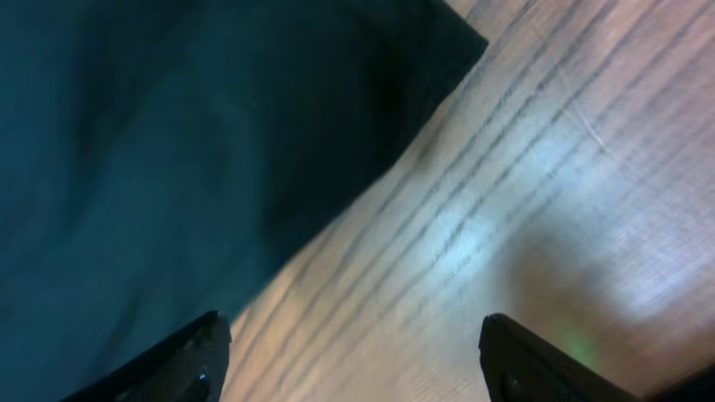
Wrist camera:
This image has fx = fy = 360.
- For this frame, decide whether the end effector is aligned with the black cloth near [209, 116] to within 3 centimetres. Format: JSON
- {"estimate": false}
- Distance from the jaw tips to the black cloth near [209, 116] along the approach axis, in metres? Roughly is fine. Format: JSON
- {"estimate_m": 0.06}
